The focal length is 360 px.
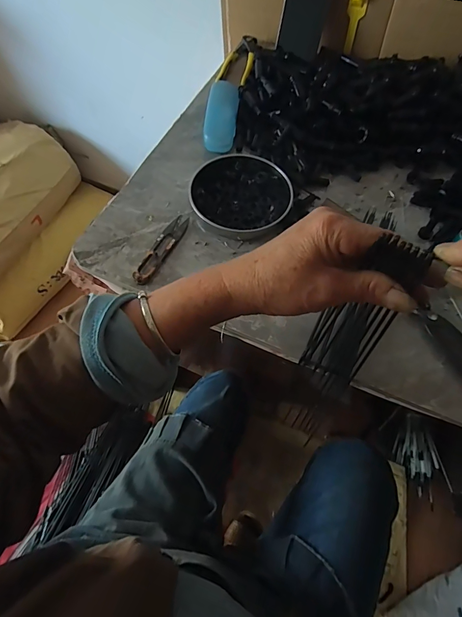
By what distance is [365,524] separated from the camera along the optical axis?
522mm

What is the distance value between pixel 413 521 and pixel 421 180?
0.964m

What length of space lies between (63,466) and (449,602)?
1061mm

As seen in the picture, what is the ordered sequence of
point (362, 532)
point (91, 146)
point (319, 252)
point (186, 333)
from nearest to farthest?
point (319, 252) → point (186, 333) → point (362, 532) → point (91, 146)

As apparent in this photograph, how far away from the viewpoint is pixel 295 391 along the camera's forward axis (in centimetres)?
109.6

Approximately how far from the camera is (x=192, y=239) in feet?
1.597

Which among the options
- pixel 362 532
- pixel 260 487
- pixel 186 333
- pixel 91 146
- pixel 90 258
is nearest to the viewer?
pixel 186 333

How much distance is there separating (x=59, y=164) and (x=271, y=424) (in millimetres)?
1069

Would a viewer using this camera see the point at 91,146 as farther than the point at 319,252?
Yes

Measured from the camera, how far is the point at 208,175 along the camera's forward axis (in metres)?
0.523

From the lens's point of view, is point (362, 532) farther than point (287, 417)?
No

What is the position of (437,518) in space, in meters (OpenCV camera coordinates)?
(0.576, 0.586, 1.002)

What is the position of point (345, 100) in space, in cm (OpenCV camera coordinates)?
(18.8, -34.2, 57.7)

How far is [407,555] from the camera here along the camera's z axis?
3.288 feet

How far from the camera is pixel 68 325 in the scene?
259 millimetres

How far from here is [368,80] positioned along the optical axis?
600mm

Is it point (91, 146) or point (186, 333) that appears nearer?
point (186, 333)

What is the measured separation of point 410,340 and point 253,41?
2.211ft

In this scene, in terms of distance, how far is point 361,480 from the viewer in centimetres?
54.9

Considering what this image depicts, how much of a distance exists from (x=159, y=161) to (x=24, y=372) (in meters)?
0.415

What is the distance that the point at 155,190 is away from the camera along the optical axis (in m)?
0.527

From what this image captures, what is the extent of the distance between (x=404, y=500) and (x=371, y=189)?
0.938 meters

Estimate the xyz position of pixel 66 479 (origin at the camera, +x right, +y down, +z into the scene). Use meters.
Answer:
(-0.457, 0.477, 1.029)
